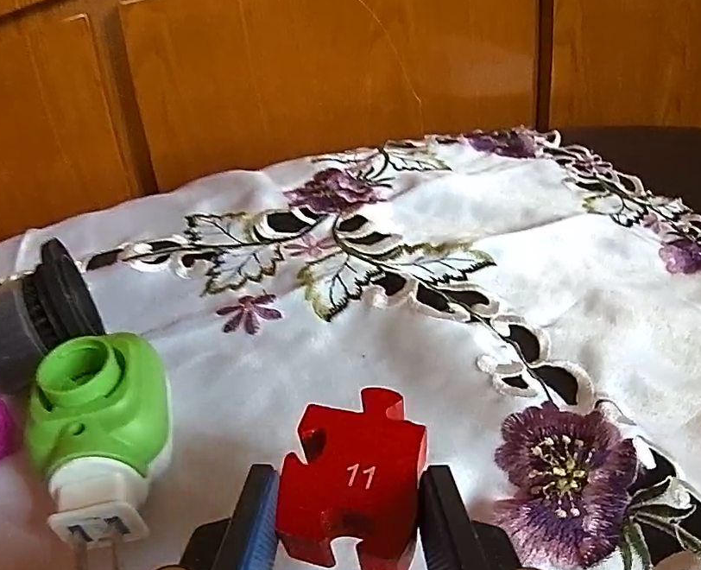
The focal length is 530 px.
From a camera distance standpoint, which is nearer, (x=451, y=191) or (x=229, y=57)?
(x=451, y=191)

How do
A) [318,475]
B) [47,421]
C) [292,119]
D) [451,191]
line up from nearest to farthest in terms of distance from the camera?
1. [318,475]
2. [47,421]
3. [451,191]
4. [292,119]

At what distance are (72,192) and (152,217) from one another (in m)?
0.12

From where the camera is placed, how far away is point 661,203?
12.16 inches

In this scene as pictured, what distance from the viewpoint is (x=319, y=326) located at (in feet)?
0.73

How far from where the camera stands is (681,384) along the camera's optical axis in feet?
0.58

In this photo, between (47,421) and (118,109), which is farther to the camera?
(118,109)

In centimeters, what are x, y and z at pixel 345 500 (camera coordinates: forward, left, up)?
(10.9, 0.1, -4.7)

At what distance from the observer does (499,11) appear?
1.412 ft

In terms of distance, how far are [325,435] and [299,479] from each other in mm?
14

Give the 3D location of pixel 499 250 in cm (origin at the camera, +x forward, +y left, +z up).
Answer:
(26.3, -7.6, 1.8)

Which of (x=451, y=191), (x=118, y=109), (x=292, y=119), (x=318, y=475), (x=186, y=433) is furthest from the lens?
(x=292, y=119)

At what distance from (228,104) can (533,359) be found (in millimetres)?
317

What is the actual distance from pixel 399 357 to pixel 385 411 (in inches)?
2.99

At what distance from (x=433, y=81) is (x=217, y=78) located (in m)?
0.19

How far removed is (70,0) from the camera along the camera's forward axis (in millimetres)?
316

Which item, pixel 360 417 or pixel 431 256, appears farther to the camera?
pixel 431 256

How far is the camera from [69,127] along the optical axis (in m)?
0.36

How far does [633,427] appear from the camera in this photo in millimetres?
158

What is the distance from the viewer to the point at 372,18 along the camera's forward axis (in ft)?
1.32

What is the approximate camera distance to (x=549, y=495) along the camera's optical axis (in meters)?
0.14

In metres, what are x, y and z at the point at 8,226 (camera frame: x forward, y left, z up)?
(0.379, 0.286, 0.056)

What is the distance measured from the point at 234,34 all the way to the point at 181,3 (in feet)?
0.16
